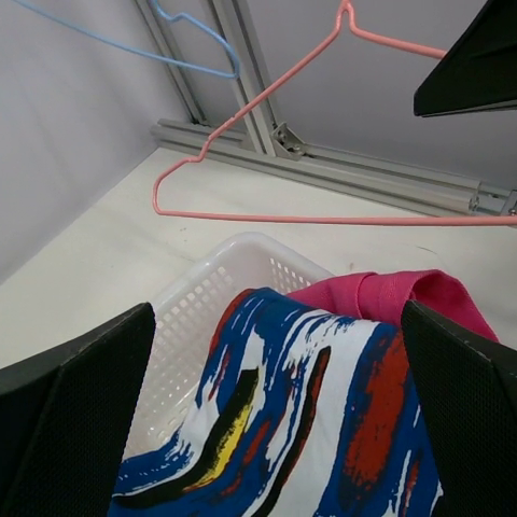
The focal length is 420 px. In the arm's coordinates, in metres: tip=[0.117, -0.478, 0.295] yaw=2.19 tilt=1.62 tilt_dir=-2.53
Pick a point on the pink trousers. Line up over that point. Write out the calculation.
Pink trousers: at (397, 295)
Where the gripper would land: (342, 450)
Gap right in the image ≈ 0.052 m
Gap up in the image ≈ 0.090 m
Image right, in the arm's axes = (cos(yaw), sin(yaw)) = (cos(2.19), sin(2.19)) = (-0.580, 0.814)
Image up, in the arm's axes = (-sin(yaw), cos(yaw)) = (-0.814, -0.580)
Move = gap right × image right + gap up × image up = 0.052 × (-0.580, 0.814) + 0.090 × (-0.814, -0.580) = (-0.103, -0.010) m
Target = tip + move = (0.117, -0.478) + (-0.103, -0.010) = (0.014, -0.488) m
Distance to move = √((-0.103)² + (-0.010)²) = 0.103 m
Lined up before the move (within 0.02 m)? 0.103 ≥ 0.02, so no
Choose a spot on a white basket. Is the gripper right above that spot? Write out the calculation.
White basket: at (204, 307)
Where the gripper would land: (342, 450)
Gap right in the image ≈ -0.140 m
Gap up in the image ≈ 0.177 m
Image right, in the arm's axes = (cos(yaw), sin(yaw)) = (cos(2.19), sin(2.19)) = (-0.580, 0.814)
Image up, in the arm's axes = (-sin(yaw), cos(yaw)) = (-0.814, -0.580)
Move = gap right × image right + gap up × image up = -0.140 × (-0.580, 0.814) + 0.177 × (-0.814, -0.580) = (-0.063, -0.217) m
Target = tip + move = (0.117, -0.478) + (-0.063, -0.217) = (0.054, -0.695) m
Distance to move = √((-0.063)² + (-0.217)²) = 0.226 m
Lined up (within 0.02 m)? 0.226 ≥ 0.02, so no
